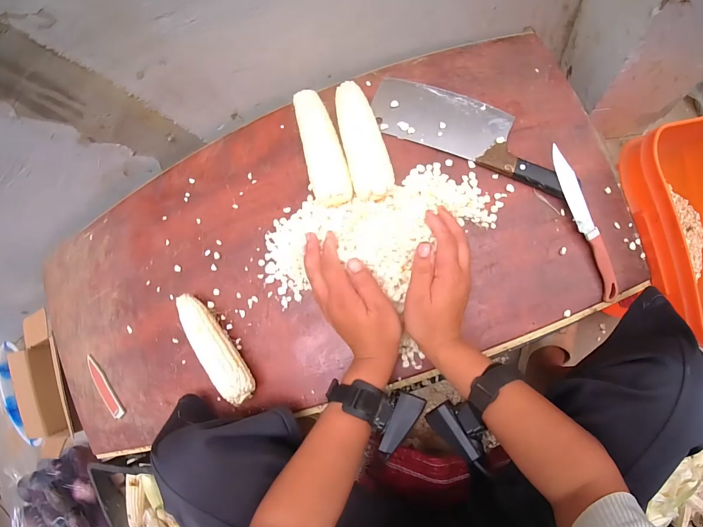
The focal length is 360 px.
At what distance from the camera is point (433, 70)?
441 millimetres

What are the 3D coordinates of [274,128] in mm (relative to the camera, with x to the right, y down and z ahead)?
(-103, -185, 462)

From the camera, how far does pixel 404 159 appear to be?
433 mm

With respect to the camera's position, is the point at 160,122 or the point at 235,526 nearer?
the point at 235,526

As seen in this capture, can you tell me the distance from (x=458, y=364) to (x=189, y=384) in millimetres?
370

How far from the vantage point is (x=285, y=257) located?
44.1 cm

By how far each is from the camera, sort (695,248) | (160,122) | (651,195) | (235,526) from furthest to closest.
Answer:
(695,248), (160,122), (651,195), (235,526)

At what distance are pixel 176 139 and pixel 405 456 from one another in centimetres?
59.9

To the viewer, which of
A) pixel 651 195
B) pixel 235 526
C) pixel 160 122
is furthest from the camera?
pixel 160 122

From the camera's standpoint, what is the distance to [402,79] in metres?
0.444

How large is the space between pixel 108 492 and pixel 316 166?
0.815 metres

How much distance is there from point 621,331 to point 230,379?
18.58 inches

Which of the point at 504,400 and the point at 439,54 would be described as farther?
the point at 439,54

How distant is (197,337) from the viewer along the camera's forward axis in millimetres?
415

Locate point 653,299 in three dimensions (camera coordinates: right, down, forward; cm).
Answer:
(34.1, 3.0, 30.2)

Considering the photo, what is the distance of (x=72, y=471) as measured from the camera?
0.679 meters

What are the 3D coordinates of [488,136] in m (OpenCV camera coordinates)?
(0.171, -0.164, 0.417)

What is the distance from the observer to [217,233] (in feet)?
1.518

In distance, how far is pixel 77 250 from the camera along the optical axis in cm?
51.2

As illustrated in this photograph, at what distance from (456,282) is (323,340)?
18.1cm

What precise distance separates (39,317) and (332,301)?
0.844 m

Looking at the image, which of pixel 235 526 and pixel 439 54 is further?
pixel 439 54

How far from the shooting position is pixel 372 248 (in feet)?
1.285
